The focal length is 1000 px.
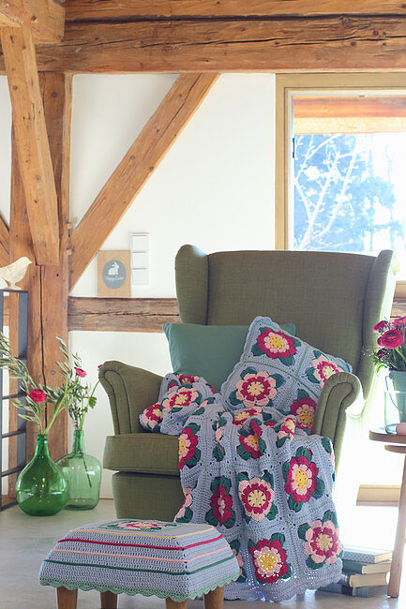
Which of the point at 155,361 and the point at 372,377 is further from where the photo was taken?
the point at 155,361

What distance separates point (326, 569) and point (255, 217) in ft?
7.45

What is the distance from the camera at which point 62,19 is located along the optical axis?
197 inches

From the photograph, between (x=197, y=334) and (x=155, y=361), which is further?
(x=155, y=361)

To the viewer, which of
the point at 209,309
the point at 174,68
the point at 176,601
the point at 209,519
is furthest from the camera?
the point at 174,68

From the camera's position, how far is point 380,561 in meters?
3.34

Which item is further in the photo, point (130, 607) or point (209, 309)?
point (209, 309)

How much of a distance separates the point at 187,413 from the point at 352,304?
2.78 ft

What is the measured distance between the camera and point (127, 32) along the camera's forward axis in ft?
16.5

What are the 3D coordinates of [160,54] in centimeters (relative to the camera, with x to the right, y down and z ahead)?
(-21, -126, 499)

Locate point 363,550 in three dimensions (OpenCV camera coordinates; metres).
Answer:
(0.54, 0.83, 3.41)

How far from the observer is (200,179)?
5.15 meters

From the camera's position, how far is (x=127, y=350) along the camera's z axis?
5.16 metres

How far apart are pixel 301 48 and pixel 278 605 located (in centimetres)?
282

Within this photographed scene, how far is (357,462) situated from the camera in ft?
12.2

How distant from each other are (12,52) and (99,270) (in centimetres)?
123

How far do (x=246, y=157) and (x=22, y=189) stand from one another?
1.17 meters

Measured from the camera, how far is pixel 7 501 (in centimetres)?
501

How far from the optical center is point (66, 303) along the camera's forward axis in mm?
5148

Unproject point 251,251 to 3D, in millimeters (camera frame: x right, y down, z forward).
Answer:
(203, -221, 4154)

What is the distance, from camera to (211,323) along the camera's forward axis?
415cm

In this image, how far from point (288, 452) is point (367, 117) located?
246cm

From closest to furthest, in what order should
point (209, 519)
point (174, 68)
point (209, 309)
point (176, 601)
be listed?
point (176, 601) < point (209, 519) < point (209, 309) < point (174, 68)
